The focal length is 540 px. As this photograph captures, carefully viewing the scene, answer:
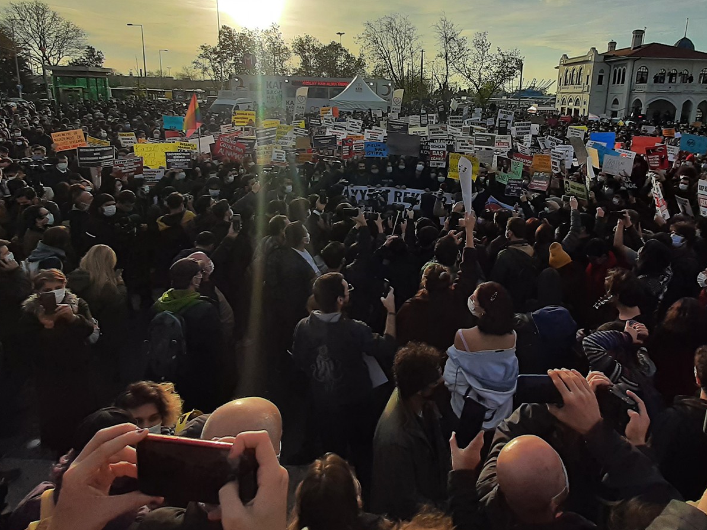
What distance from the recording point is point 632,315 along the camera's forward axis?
374 centimetres

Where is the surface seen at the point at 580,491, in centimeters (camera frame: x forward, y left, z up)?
(236, -101, -101)

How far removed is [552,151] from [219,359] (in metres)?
10.8

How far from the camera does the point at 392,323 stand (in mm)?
4261

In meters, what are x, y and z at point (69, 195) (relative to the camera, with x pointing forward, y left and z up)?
(8.55, 4.28, 1.06)

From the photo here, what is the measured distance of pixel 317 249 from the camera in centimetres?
748

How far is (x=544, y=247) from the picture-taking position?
18.9 ft

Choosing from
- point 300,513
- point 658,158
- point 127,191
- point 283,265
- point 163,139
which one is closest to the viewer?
point 300,513

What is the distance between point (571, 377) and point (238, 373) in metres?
4.30

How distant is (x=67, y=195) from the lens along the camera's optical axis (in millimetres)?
8603

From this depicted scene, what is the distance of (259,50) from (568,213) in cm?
7717

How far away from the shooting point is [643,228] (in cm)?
807

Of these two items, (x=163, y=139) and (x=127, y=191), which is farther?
(x=163, y=139)

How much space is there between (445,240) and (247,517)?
156 inches

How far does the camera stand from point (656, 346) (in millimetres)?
3715

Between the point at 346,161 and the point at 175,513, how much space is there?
1307 centimetres

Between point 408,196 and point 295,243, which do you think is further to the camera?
point 408,196

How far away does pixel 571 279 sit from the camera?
5.37m

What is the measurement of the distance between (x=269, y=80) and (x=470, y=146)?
41035 millimetres

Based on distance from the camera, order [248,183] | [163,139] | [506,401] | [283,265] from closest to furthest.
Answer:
[506,401] < [283,265] < [248,183] < [163,139]

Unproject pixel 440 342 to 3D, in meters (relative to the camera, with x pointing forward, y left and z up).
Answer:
(4.23, -0.69, -0.61)

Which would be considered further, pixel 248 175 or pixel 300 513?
pixel 248 175

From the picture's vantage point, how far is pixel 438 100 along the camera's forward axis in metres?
60.7
